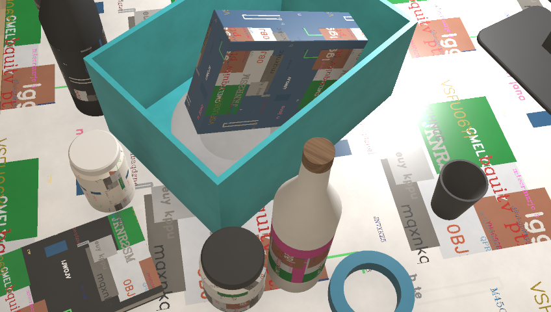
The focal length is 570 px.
Is the bottle near (304, 220) less than 40 inches away from where the picture was taken? True or false?
Answer: true
Can you estimate how far the box near (268, 66) is from the point at (529, 240) in inches? No need to be exact.
Answer: 18 inches
If I'm looking through this camera, how far away is the jar near (233, 269) in inches? No need to be exact.
Answer: 26 inches
